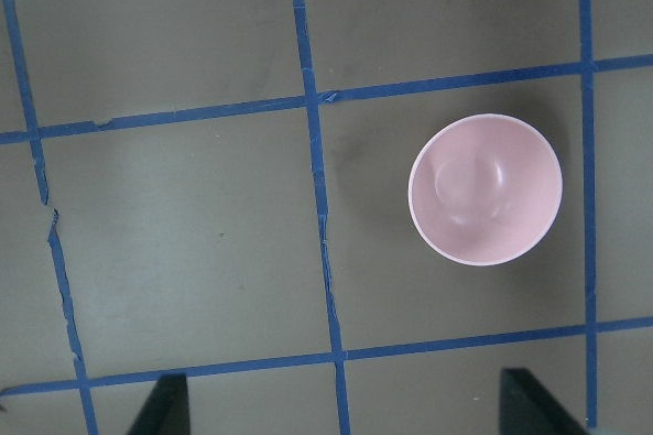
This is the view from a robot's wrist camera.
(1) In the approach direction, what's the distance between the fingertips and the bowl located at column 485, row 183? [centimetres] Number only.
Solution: 29.2
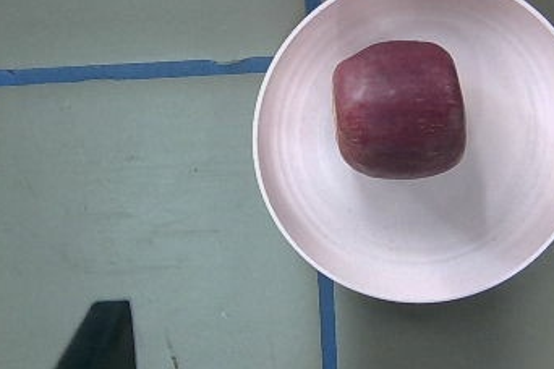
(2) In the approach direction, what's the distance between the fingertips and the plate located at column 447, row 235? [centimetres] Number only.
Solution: 30.0
